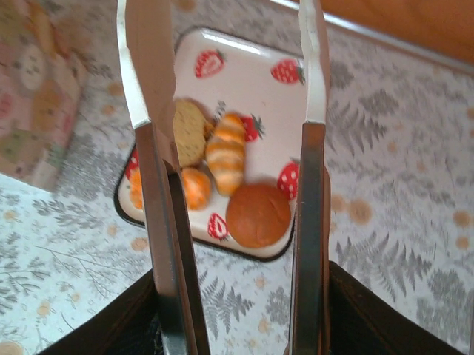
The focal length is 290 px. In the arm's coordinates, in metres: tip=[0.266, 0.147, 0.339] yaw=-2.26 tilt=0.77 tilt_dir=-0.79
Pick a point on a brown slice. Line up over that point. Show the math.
Brown slice: pixel (191, 132)
Going straight down, the gripper lands at: (220, 269)
Gap right in the picture ≈ -0.046 m
Gap up in the picture ≈ 0.199 m
Picture right, in the arm's axes = (cos(yaw), sin(yaw)) = (cos(-2.26), sin(-2.26)) = (-0.636, -0.772)
Picture up, in the arm's axes = (-sin(yaw), cos(yaw)) = (0.772, -0.636)
Move = gap right * picture right + gap up * picture up = -0.046 * (-0.636, -0.772) + 0.199 * (0.772, -0.636) = (0.183, -0.091) m
Target = tip + move = (0.266, 0.147) + (0.183, -0.091) = (0.449, 0.056) m
Distance to move = sqrt(0.183^2 + (-0.091)^2) = 0.204 m
Already lined up (within 0.02 m)? 0.204 >= 0.02, so no
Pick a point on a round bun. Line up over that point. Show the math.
Round bun: pixel (258, 214)
Going straight down, the gripper lands at: (220, 269)
Gap right in the picture ≈ 0.049 m
Gap up in the picture ≈ 0.071 m
Picture right, in the arm's axes = (cos(yaw), sin(yaw)) = (cos(-2.26), sin(-2.26)) = (-0.636, -0.772)
Picture up, in the arm's axes = (-sin(yaw), cos(yaw)) = (0.772, -0.636)
Move = gap right * picture right + gap up * picture up = 0.049 * (-0.636, -0.772) + 0.071 * (0.772, -0.636) = (0.024, -0.083) m
Target = tip + move = (0.266, 0.147) + (0.024, -0.083) = (0.290, 0.064) m
Distance to move = sqrt(0.024^2 + (-0.083)^2) = 0.086 m
Already lined up (within 0.02 m)? 0.086 >= 0.02, so no
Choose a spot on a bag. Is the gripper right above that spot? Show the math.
Bag: pixel (33, 97)
Going straight down, the gripper lands at: (220, 269)
Gap right in the picture ≈ -0.230 m
Gap up in the picture ≈ 0.202 m
Picture right, in the arm's axes = (cos(yaw), sin(yaw)) = (cos(-2.26), sin(-2.26)) = (-0.636, -0.772)
Picture up, in the arm's axes = (-sin(yaw), cos(yaw)) = (0.772, -0.636)
Move = gap right * picture right + gap up * picture up = -0.230 * (-0.636, -0.772) + 0.202 * (0.772, -0.636) = (0.302, 0.049) m
Target = tip + move = (0.266, 0.147) + (0.302, 0.049) = (0.568, 0.196) m
Distance to move = sqrt(0.302^2 + 0.049^2) = 0.306 m
Lined up (within 0.02 m)? 0.306 >= 0.02, so no
